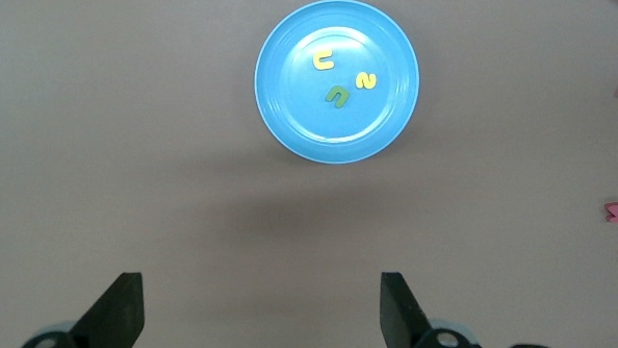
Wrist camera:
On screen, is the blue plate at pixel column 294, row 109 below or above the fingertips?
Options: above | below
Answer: above
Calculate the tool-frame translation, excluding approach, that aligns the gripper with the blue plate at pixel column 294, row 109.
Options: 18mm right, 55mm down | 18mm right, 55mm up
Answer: 18mm right, 55mm up
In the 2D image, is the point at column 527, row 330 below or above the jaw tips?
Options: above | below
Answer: below
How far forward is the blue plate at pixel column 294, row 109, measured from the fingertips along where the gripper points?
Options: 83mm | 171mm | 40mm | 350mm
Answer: 350mm
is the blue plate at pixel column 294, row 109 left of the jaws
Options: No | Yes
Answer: No
